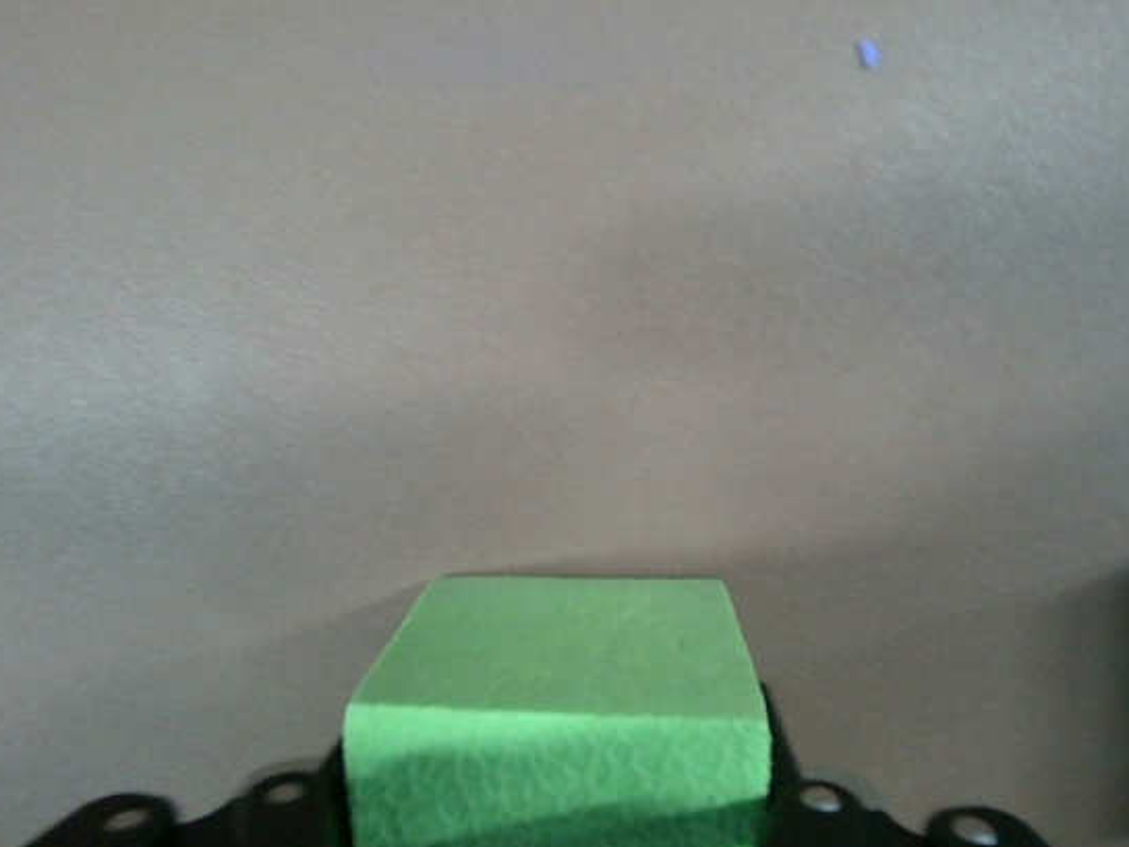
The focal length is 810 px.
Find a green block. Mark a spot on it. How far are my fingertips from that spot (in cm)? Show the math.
Where the fingertips would meet: at (573, 743), depth ≈ 16.4 cm
Green block: at (560, 736), depth ≈ 11.3 cm
Forward = object depth − fingertip depth = 11.3 − 16.4 = -5.1 cm
Right of the fingertips ≈ 0.1 cm
Down from the fingertips ≈ -2.0 cm
Straight-line distance = √(forward² + right² + down²) = √((-5.1)² + 0.1² + (-2.0)²) = 5.5 cm
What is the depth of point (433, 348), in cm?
16.1
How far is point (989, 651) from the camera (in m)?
0.173
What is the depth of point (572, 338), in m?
0.161
